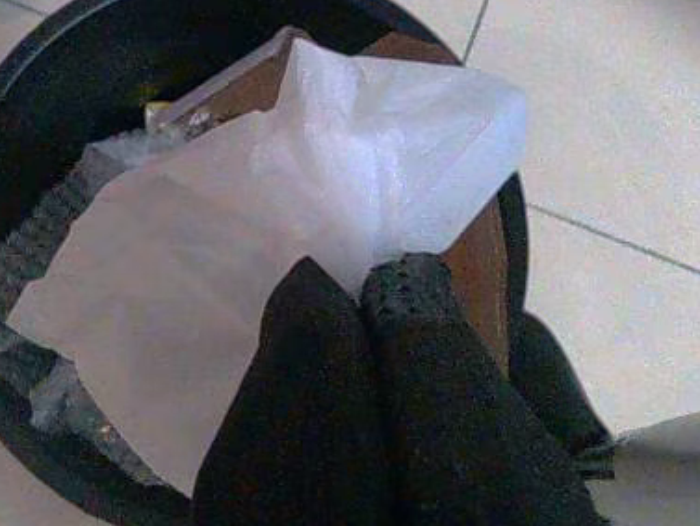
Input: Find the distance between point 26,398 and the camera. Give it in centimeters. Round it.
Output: About 31 cm from the camera.
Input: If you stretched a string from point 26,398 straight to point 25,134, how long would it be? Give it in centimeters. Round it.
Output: Just about 12 cm.
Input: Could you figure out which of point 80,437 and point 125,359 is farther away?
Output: Point 80,437 lies farther out.
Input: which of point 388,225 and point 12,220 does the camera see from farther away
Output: That would be point 12,220.
